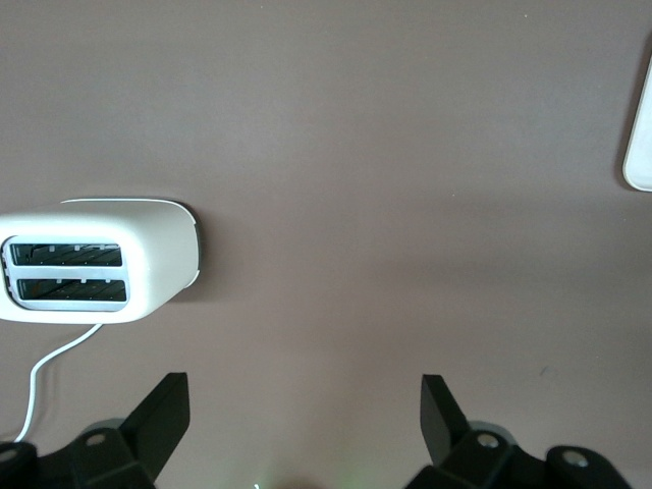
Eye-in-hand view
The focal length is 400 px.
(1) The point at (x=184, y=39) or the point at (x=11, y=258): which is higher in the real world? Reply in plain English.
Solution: It's the point at (x=11, y=258).
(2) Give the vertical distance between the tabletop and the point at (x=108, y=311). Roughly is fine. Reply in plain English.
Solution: Its height is 152mm.
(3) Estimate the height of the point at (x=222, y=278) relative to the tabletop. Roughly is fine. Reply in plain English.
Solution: Its height is 0mm.
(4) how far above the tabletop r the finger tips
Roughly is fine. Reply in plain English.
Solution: The drop is 426mm.
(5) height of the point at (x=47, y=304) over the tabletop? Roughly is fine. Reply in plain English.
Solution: Its height is 150mm.
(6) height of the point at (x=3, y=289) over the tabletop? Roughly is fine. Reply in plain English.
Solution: Its height is 157mm.
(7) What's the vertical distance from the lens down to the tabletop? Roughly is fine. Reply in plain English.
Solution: It's 572mm up.
